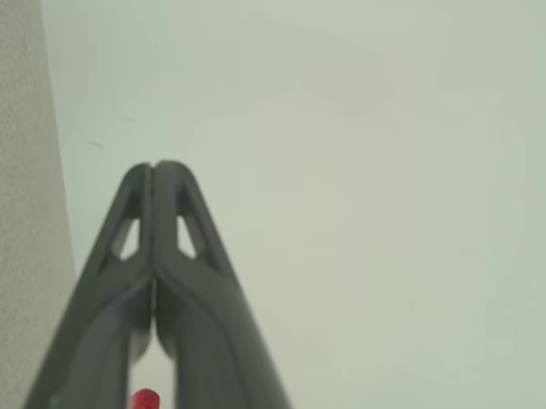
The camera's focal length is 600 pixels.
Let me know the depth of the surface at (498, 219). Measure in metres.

The depth is 0.611 m.

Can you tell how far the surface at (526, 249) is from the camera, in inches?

Roughly 24.9 in from the viewpoint.

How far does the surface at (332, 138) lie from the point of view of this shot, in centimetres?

Around 57.8 cm.

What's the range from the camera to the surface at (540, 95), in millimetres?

I'd say 565 mm.

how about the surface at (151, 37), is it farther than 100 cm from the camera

nope

